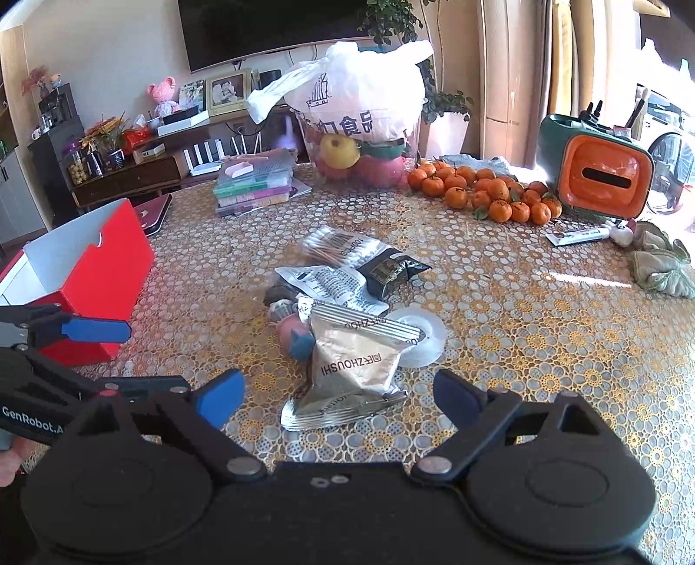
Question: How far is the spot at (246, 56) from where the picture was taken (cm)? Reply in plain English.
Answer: Around 146.5 centimetres.

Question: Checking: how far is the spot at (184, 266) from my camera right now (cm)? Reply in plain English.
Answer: It's 41.9 centimetres away.

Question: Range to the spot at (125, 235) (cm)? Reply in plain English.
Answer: Looks like 36.3 centimetres.

